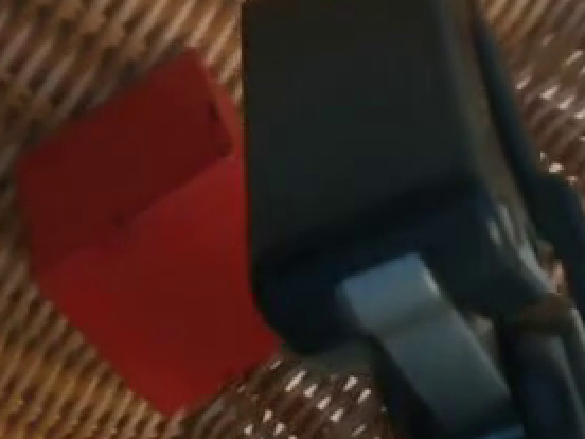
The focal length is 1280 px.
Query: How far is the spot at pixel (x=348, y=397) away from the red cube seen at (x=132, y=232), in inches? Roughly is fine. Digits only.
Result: 4
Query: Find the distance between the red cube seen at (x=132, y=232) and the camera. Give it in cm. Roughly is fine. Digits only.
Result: 26
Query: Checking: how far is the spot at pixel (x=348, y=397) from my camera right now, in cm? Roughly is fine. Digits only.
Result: 33
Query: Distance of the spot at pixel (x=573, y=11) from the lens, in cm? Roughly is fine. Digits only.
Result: 31
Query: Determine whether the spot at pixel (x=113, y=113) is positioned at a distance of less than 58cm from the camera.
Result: yes
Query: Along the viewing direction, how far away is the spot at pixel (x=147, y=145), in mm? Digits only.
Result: 278
